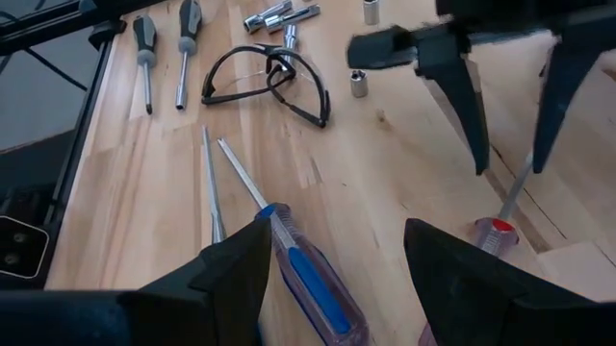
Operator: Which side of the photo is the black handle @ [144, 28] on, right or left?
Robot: left
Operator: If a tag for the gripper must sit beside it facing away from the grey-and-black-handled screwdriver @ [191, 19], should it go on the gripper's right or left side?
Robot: right
